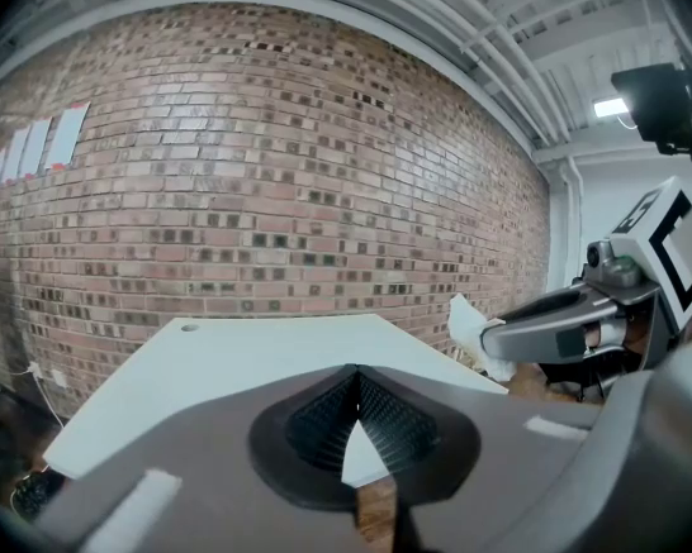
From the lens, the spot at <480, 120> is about one thousand fifty-one millimetres away.
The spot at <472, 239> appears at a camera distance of one thousand eighty-one millimetres.
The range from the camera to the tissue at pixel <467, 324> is one hundred forty-three millimetres.
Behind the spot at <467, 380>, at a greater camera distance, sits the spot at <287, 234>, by three hundred seventeen millimetres.
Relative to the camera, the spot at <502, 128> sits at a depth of one thousand one hundred ninety-four millimetres.
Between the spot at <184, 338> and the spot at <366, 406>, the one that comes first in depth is the spot at <366, 406>.
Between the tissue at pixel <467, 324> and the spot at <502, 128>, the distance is two thousand two hundred fifty-three millimetres.
